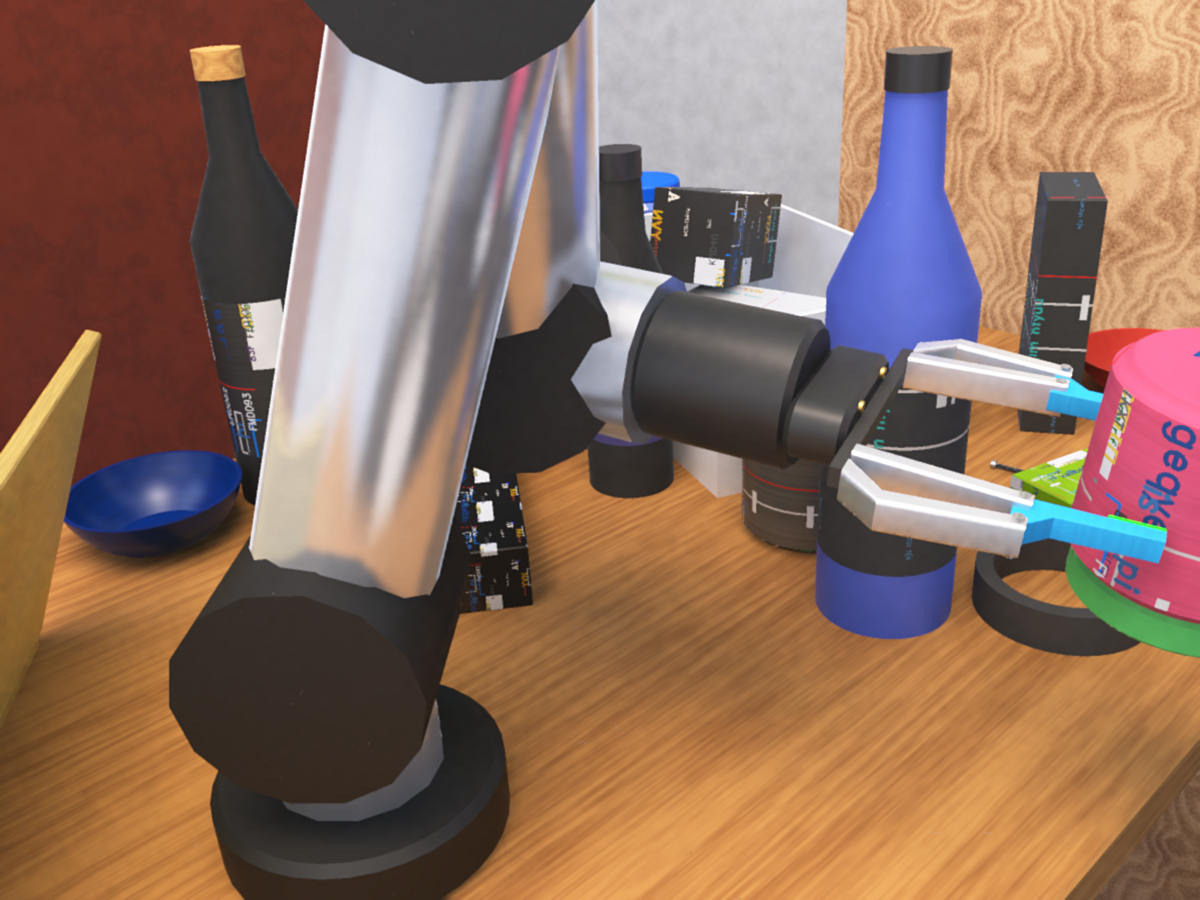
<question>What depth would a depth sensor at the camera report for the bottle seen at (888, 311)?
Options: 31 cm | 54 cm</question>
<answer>54 cm</answer>
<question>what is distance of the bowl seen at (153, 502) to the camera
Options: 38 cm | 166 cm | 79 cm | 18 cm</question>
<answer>79 cm</answer>
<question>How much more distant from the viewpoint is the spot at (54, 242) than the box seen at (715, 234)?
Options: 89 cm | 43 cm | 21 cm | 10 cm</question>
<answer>21 cm</answer>
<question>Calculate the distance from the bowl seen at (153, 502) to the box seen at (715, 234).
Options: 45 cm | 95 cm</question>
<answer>45 cm</answer>
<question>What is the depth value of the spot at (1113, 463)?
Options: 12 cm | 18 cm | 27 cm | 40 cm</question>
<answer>40 cm</answer>
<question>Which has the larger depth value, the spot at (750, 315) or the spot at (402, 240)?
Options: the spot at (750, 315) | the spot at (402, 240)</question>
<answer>the spot at (750, 315)</answer>
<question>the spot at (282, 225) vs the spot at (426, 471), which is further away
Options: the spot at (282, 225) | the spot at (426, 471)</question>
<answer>the spot at (282, 225)</answer>
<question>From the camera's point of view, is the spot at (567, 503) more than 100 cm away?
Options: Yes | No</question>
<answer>No</answer>
